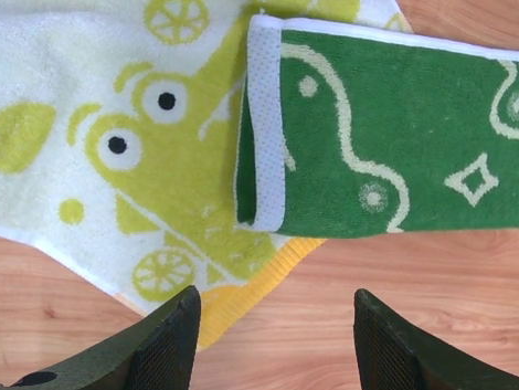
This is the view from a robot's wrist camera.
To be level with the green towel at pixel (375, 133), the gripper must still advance 137 millimeters.
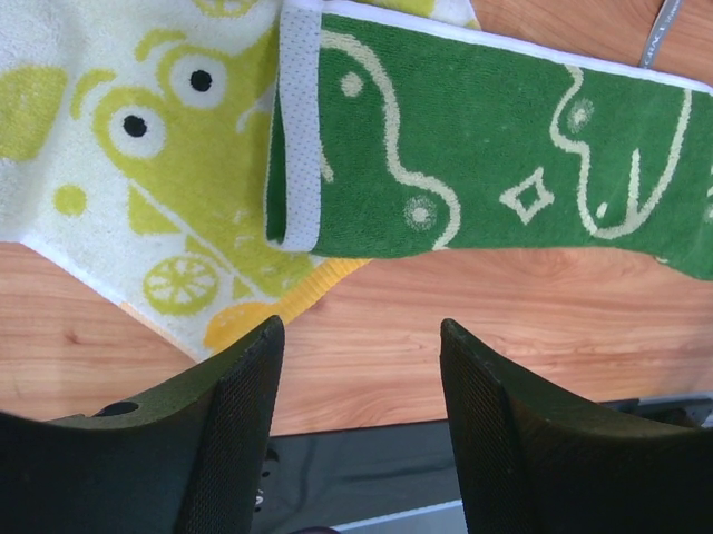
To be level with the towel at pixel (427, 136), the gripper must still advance 124 millimeters.
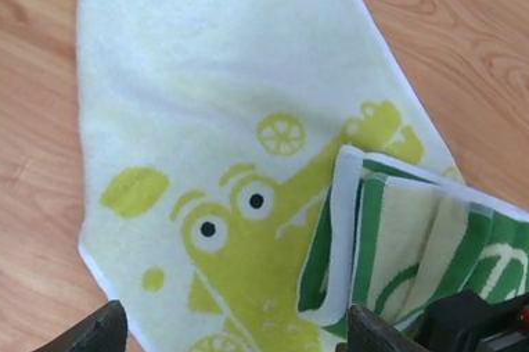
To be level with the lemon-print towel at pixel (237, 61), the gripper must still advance 218 millimeters.
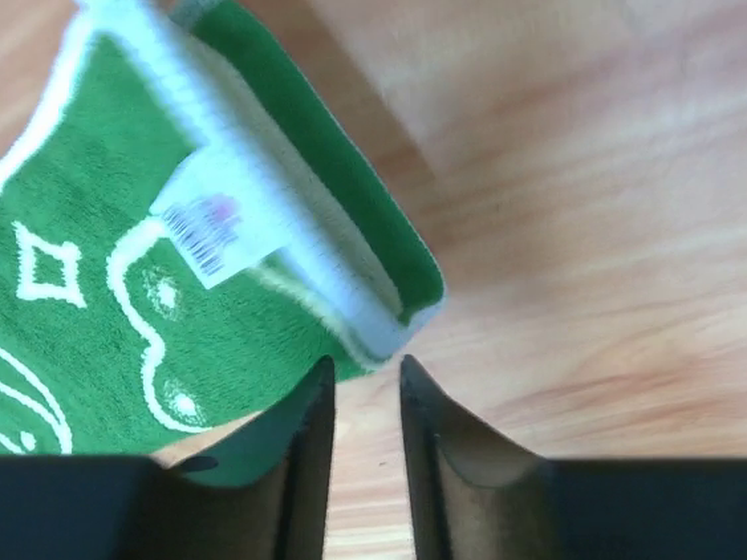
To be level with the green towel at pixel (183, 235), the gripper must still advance 24 millimeters.
